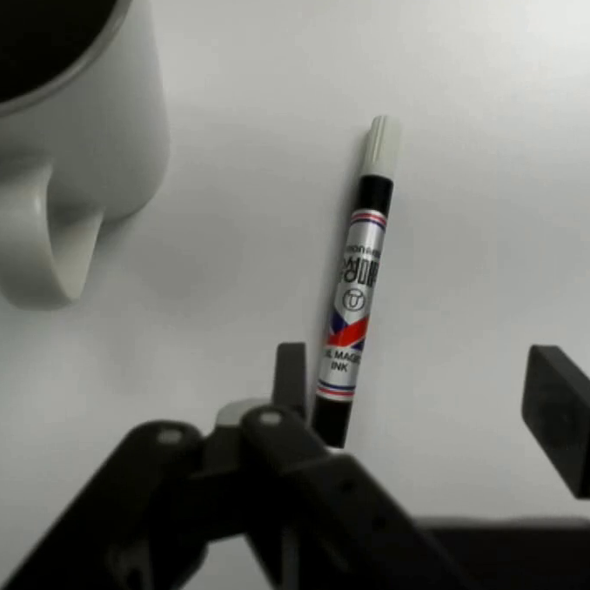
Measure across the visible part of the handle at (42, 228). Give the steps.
True size ~ 4.1 cm
Edges: (39, 158), (46, 309)
Apparent size = sqrt((46 - 39)**2 + (309 - 158)**2) = 151 px
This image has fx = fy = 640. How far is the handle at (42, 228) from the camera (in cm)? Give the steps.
Depth = focal length * true size / apparent size = 640 * 4.1 / 151 = 17.4 cm
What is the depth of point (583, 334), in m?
0.283
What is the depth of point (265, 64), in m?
0.286
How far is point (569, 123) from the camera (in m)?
0.296
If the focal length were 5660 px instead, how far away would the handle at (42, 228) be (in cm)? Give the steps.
Depth = focal length * true size / apparent size = 5660 * 4.1 / 151 = 153.7 cm
